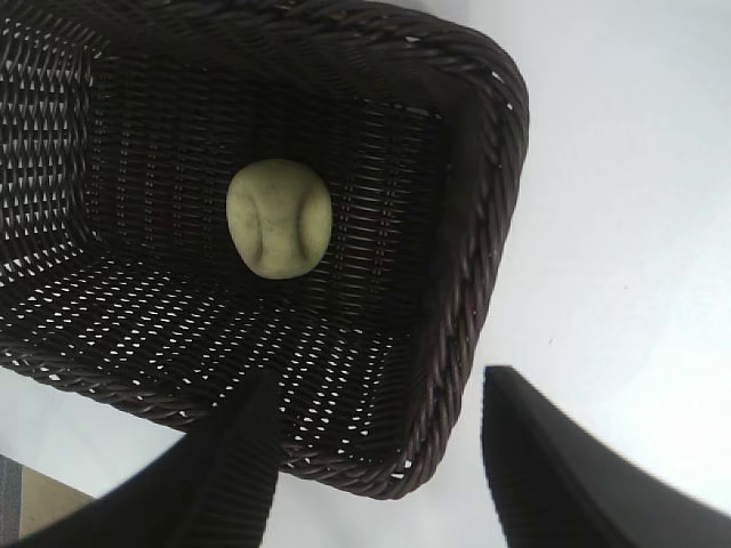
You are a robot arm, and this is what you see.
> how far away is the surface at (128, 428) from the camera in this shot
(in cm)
41.8 centimetres
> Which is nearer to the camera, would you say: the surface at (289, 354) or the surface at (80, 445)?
The surface at (289, 354)
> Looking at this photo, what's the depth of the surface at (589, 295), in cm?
30.7 centimetres
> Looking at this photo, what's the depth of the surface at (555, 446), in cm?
8.7 centimetres
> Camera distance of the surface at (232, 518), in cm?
8.7 centimetres
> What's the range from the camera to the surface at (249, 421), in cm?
9.6 centimetres
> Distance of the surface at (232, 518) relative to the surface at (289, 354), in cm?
23.9 centimetres
